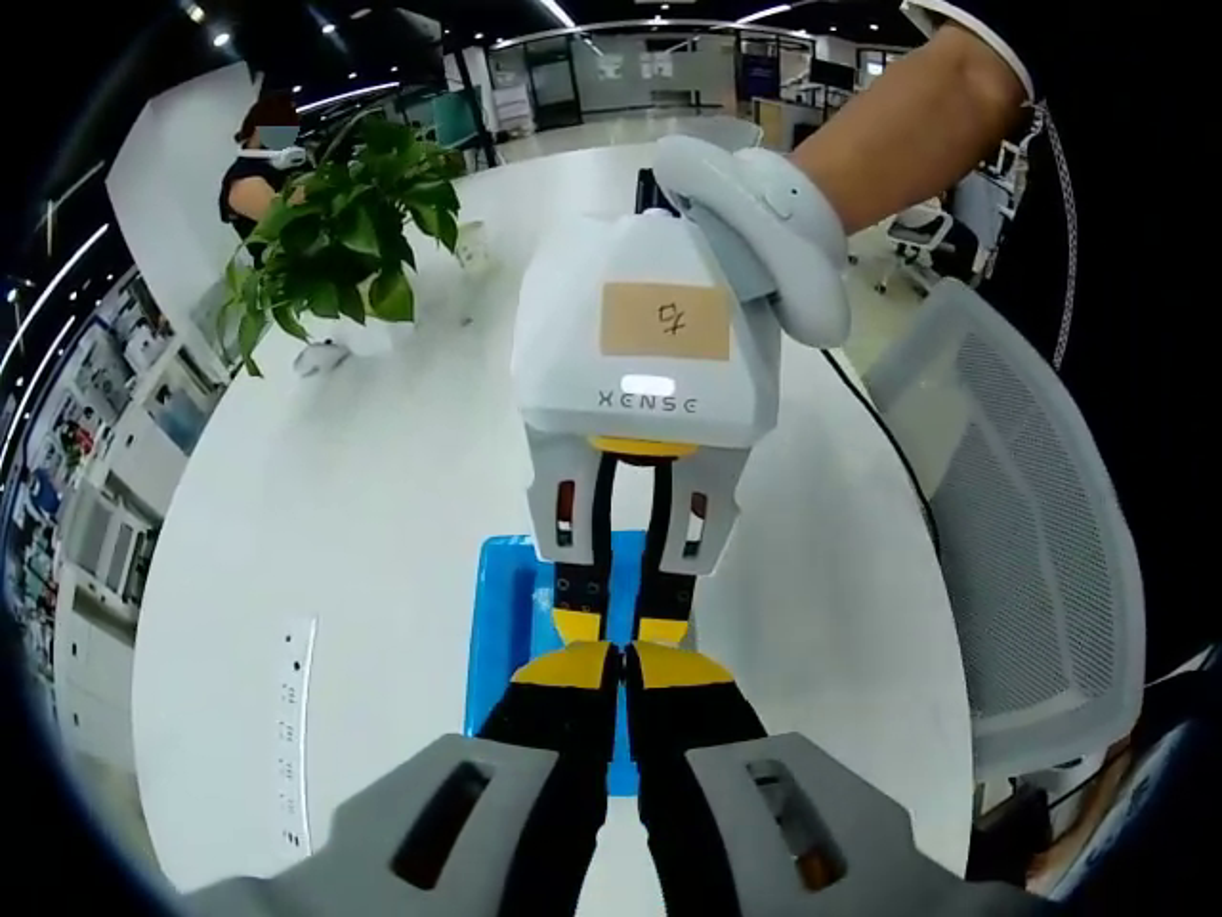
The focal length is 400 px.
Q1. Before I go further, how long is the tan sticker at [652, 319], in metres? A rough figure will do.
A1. 0.03 metres

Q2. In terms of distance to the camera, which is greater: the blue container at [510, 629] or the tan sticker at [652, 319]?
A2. the blue container

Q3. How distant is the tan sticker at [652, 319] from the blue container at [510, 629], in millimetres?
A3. 261 millimetres

